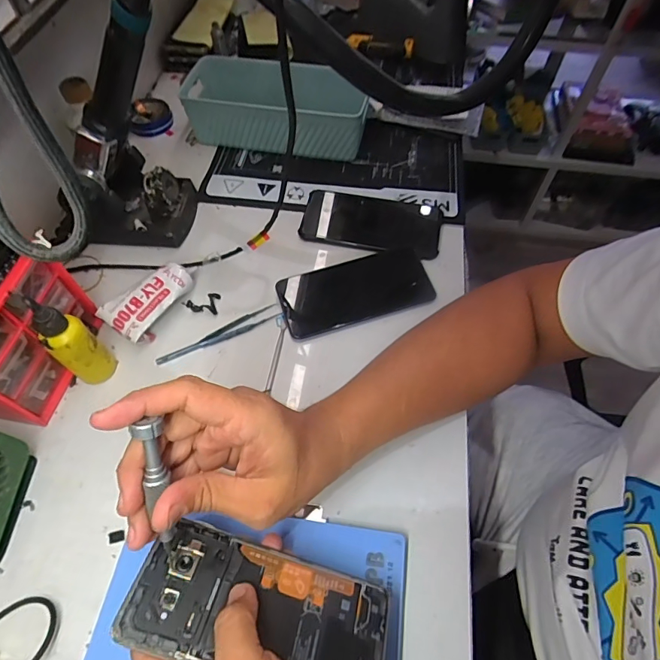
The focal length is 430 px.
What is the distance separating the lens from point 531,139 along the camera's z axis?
4.410 feet

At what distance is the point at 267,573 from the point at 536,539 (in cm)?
27.2

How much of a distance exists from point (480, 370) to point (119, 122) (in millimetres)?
420

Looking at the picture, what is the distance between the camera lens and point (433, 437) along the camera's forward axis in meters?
0.397

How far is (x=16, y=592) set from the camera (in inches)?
13.19

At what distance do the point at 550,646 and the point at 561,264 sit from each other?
1.046ft

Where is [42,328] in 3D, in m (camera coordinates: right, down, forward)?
(-0.233, -0.001, 0.351)

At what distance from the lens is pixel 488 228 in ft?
5.119

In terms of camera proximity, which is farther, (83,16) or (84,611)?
(83,16)

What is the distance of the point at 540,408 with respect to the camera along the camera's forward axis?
57.2 cm

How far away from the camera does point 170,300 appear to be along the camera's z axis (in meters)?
0.443

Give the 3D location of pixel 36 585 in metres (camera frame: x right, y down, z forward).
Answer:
(-0.228, 0.199, 0.337)

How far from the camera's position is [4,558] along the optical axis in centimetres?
34.7

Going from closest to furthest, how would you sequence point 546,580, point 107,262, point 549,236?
point 546,580 → point 107,262 → point 549,236

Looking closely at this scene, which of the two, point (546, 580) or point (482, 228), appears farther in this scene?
point (482, 228)

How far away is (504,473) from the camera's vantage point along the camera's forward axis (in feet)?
1.768

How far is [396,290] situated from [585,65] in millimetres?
1233

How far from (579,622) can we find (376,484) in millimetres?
175

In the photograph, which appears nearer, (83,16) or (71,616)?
(71,616)

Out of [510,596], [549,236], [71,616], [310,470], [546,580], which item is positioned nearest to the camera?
[310,470]

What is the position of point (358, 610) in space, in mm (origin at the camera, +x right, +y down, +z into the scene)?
(19, 186, 288)

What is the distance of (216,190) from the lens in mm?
570

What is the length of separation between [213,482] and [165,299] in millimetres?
245
